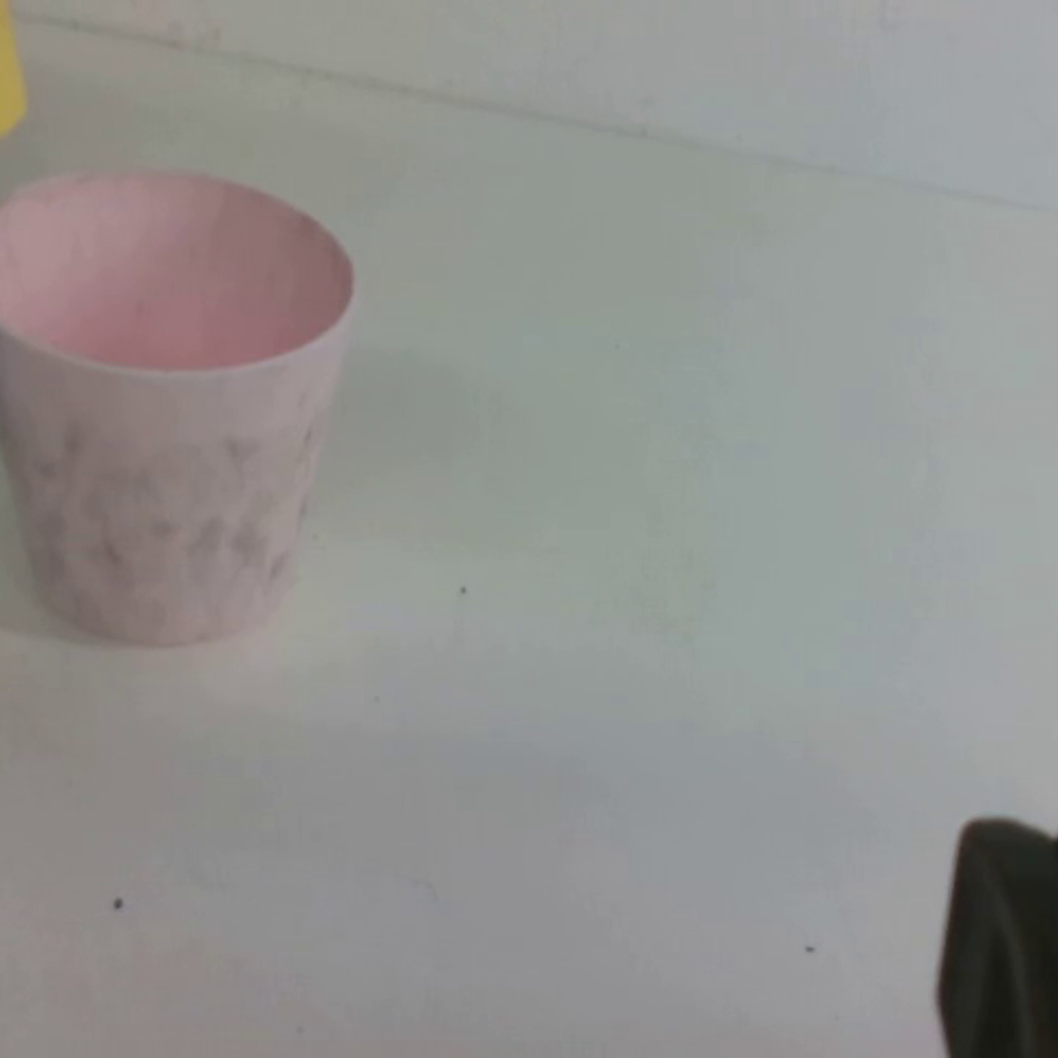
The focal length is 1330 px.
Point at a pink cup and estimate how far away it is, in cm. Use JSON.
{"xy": [162, 408], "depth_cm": 25.4}
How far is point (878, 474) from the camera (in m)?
0.43
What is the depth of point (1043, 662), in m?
0.38
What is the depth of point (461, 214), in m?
0.50
